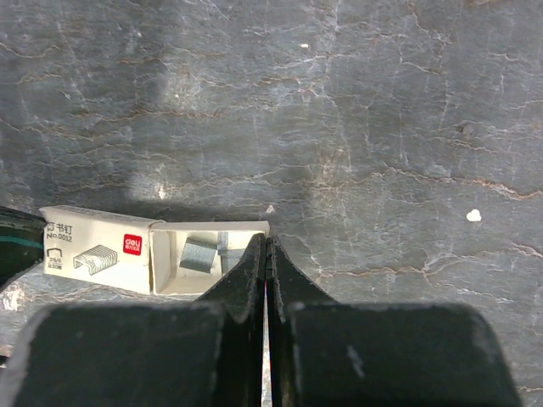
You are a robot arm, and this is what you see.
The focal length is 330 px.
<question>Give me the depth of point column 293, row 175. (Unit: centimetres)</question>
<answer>15.5 cm</answer>
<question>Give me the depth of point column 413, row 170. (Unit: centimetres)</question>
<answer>15.4 cm</answer>
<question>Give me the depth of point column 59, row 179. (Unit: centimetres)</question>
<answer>15.6 cm</answer>
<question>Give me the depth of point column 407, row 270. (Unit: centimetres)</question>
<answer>16.7 cm</answer>
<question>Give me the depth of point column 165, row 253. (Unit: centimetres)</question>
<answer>15.1 cm</answer>
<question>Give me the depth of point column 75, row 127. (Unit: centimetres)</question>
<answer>15.0 cm</answer>
